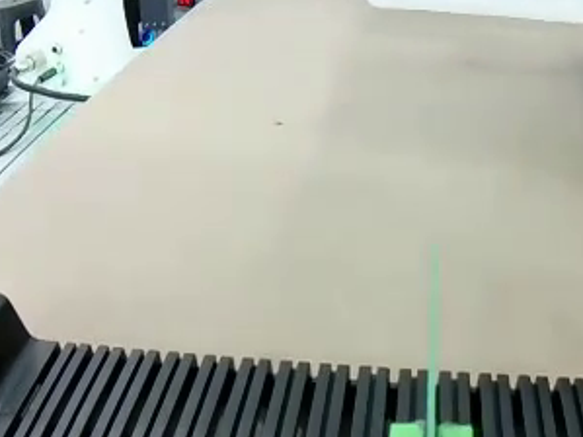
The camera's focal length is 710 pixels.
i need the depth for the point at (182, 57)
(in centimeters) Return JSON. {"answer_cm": 70.7}
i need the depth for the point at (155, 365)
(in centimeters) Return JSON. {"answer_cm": 28.2}
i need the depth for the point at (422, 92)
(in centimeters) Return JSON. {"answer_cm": 59.4}
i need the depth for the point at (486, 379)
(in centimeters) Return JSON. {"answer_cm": 26.1}
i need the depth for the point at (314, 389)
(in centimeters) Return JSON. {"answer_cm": 27.1}
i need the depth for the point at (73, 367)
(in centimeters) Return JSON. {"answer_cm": 27.9}
